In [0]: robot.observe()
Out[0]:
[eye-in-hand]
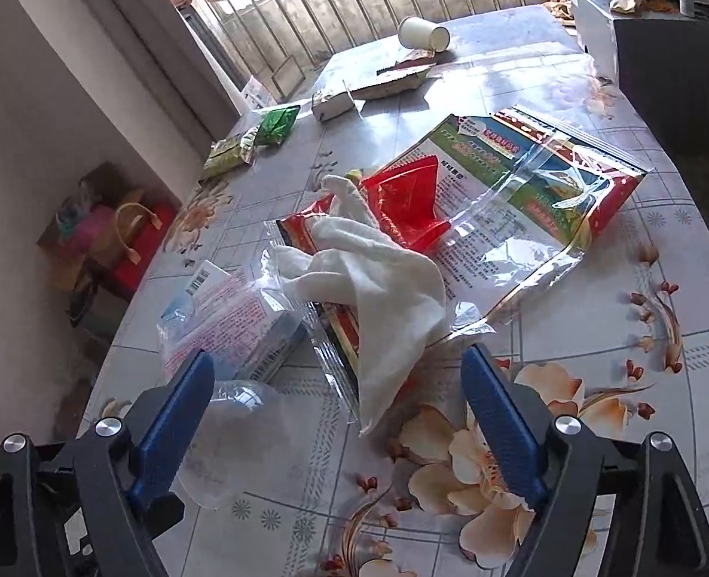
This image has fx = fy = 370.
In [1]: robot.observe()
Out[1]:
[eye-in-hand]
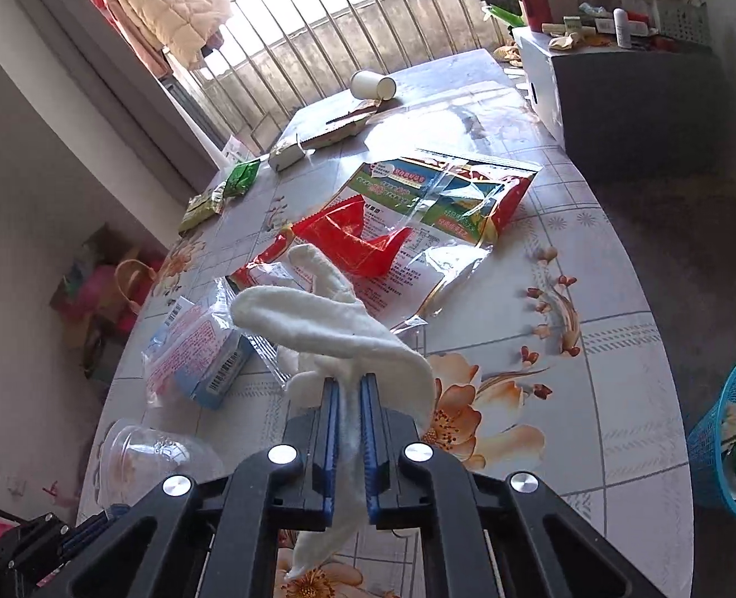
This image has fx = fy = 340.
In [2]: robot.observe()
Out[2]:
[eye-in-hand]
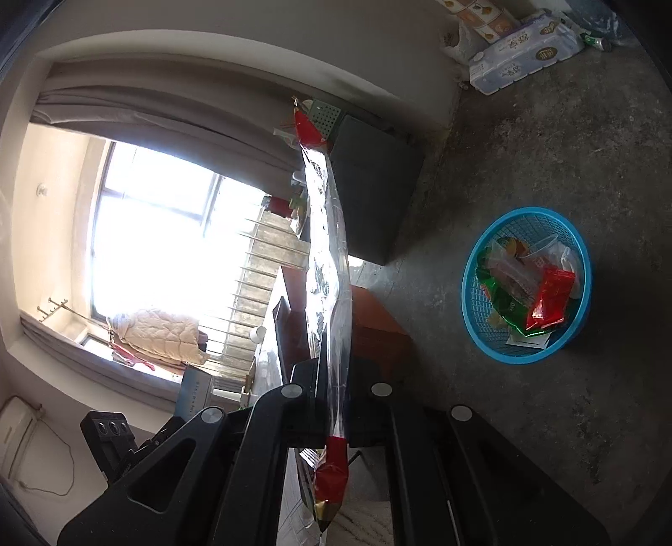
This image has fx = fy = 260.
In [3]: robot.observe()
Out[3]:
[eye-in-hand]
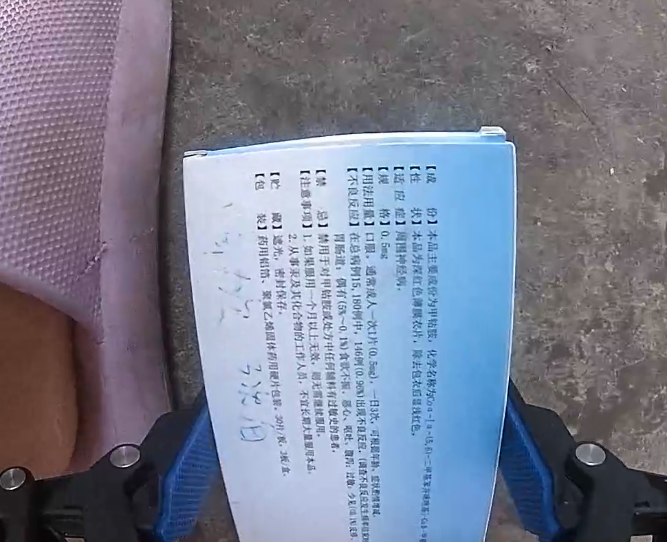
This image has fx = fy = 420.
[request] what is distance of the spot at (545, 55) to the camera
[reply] 92 mm
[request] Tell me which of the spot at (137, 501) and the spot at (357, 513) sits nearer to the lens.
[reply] The spot at (137, 501)
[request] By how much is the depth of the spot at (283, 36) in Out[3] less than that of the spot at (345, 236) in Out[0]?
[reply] 116 mm
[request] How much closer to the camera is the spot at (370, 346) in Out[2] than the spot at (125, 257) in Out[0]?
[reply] 170 mm
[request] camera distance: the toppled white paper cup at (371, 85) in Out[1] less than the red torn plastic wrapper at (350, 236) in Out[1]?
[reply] Nope
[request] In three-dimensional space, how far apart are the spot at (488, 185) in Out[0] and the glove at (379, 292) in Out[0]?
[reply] 134 mm
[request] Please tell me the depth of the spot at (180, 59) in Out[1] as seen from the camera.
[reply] 1197 mm
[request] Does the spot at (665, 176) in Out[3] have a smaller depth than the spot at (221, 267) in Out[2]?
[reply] Yep
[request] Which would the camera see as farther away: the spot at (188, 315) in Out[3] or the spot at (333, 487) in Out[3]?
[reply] The spot at (188, 315) in Out[3]
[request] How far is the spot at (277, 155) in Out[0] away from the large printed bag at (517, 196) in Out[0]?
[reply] 317 mm
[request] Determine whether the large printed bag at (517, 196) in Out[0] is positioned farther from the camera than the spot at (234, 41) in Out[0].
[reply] Nope
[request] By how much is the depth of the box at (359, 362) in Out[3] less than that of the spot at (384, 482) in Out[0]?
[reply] 94 mm
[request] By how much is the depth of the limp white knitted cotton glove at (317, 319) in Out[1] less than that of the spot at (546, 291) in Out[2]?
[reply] 136 mm
